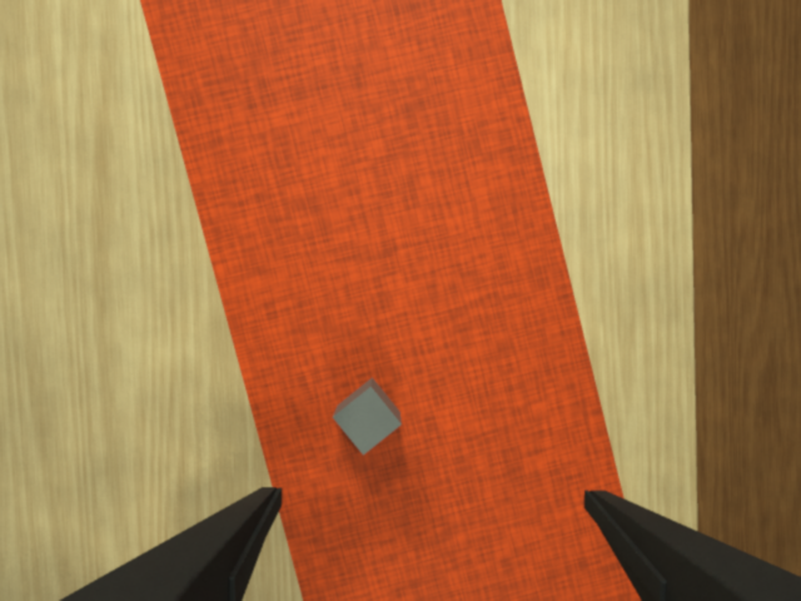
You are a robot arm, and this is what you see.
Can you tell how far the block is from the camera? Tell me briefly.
It's 11.1 inches away.
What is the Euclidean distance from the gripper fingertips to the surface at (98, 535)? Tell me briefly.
11.3 inches from the fingertips.
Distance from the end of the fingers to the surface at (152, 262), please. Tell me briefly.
I estimate 10.0 inches.
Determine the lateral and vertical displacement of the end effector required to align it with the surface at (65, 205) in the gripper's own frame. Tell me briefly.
About 8.5 inches to the left and 3.9 inches up.
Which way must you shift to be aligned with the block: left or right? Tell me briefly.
Left.
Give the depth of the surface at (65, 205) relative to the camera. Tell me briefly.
12.0 inches or so.
